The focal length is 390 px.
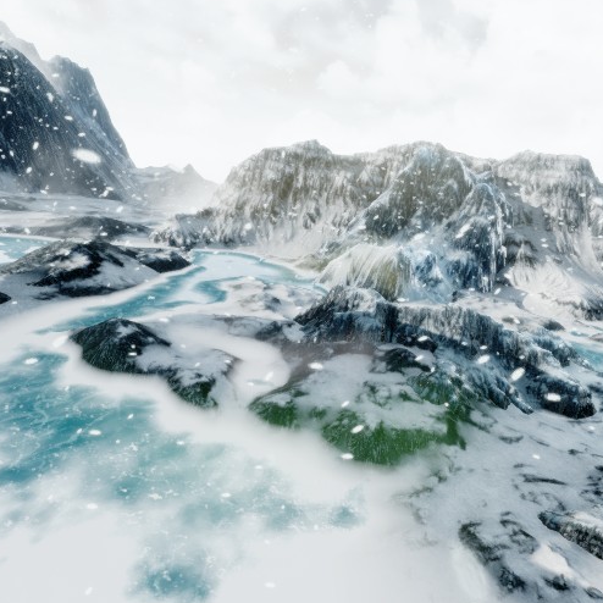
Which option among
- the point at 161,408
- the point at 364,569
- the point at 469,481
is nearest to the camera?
the point at 364,569

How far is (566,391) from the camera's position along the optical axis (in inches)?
222

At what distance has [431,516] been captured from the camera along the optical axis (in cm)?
351

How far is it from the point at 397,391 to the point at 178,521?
289 cm

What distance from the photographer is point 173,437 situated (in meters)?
4.78

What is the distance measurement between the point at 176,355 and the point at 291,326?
2.25m

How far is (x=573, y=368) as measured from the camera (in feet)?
22.4

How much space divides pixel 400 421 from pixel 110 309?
6.82 meters

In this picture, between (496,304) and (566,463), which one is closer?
(566,463)

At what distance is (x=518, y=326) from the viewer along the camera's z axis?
31.6 feet

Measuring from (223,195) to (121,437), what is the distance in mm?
16211

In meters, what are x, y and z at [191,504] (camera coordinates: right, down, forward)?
(-1.07, 1.99, 3.89)

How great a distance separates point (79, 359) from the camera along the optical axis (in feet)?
19.6

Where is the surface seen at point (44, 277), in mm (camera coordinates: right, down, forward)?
(-5639, -524, 8947)

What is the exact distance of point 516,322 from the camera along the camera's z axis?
384 inches

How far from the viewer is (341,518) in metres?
3.73

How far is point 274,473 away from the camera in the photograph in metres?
4.27

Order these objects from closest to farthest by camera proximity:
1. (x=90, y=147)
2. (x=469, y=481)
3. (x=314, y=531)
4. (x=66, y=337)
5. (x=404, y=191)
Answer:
1. (x=314, y=531)
2. (x=469, y=481)
3. (x=66, y=337)
4. (x=404, y=191)
5. (x=90, y=147)

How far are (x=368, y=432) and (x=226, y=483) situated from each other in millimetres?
1623

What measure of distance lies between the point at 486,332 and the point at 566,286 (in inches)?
337

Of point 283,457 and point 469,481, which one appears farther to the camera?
point 283,457

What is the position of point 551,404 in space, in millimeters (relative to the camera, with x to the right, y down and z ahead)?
(3765, 1552, 5670)
